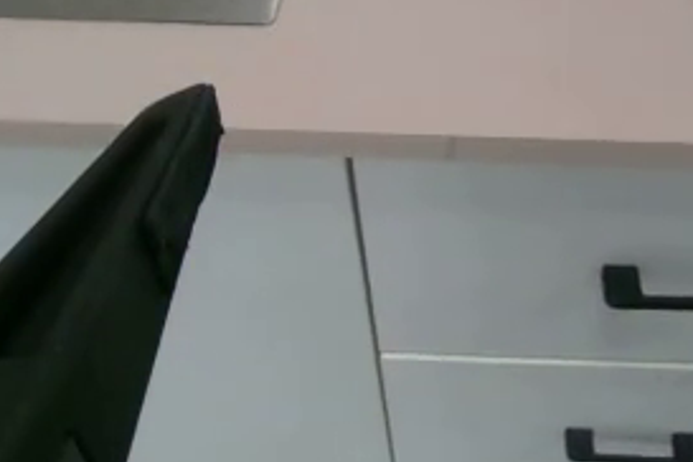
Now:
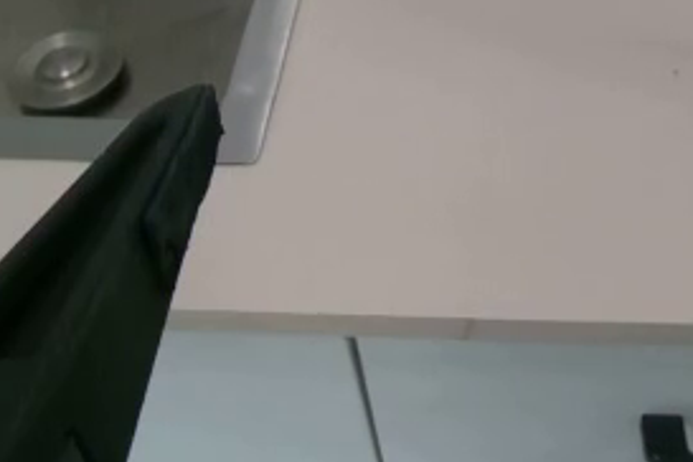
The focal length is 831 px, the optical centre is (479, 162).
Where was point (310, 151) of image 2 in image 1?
[318, 16]
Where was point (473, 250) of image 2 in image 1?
[455, 88]
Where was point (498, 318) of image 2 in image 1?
[476, 136]
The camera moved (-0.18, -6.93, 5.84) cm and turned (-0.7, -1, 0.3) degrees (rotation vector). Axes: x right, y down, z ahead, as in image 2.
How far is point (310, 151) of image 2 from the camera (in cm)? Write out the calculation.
In image 1: (318, 16)
Lens distortion: small
Without the rotation = (318, 16) rotated by (0.7, 1, -0.3) degrees = (332, 7)
Parallax in y = 7 - 151 = -144 px
Pixels from centre = 7 - 162 = -155 px
Depth = (focal length * move down - pixels from centre * move ahead) / parallax = (831 * (-6.93) - (-155) * 5.84) / (-144) = (-5758.83 - (-905.2)) / (-144) = -4853.63 / (-144) = 33.7 cm
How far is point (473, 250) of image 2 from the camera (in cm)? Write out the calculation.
In image 1: (455, 88)
Lens distortion: small
Without the rotation = (455, 88) rotated by (0.7, 1, -0.3) degrees = (469, 78)
Parallax in y = 78 - 250 = -172 px
Pixels from centre = 78 - 162 = -84 px
Depth = (focal length * move down - pixels from centre * move ahead) / parallax = (831 * (-6.93) - (-84) * 5.84) / (-172) = (-5758.83 - (-490.56)) / (-172) = -5268.27 / (-172) = 30.6 cm
